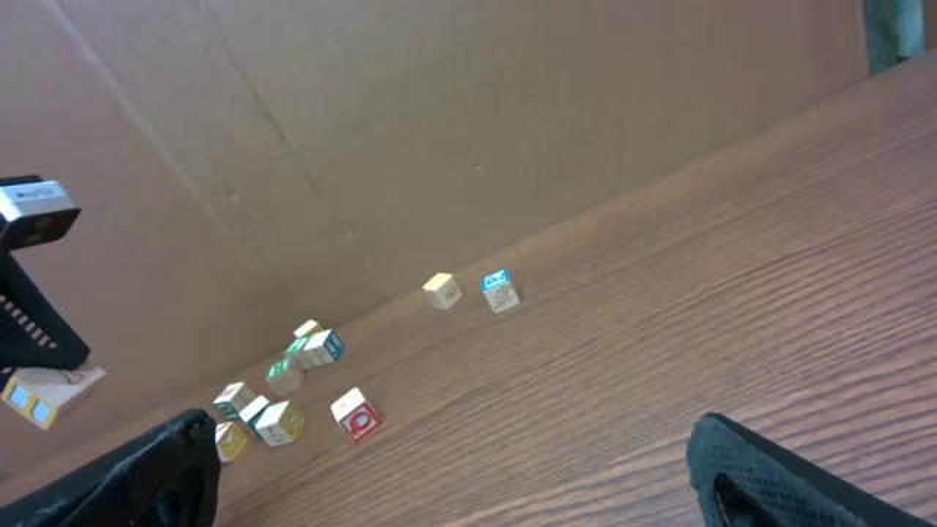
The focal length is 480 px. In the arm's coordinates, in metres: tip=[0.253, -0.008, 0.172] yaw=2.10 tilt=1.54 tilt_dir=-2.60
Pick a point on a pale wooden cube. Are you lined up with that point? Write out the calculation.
Pale wooden cube: at (281, 422)
Going straight down, the gripper lands: below the image
Gap right in the image ≈ -0.286 m
Gap up in the image ≈ 0.277 m
Image right, in the arm's axes = (cos(yaw), sin(yaw)) = (cos(2.10), sin(2.10)) = (-0.505, 0.863)
Image up, in the arm's axes = (-sin(yaw), cos(yaw)) = (-0.863, -0.505)
Move = gap right × image right + gap up × image up = -0.286 × (-0.505, 0.863) + 0.277 × (-0.863, -0.505) = (-0.095, -0.387) m
New position = tip + move = (0.253, -0.008) + (-0.095, -0.387) = (0.158, -0.395) m
Length of the move = √((-0.095)² + (-0.387)²) = 0.398 m
Lined up (within 0.02 m)? 0.398 ≥ 0.02, so no
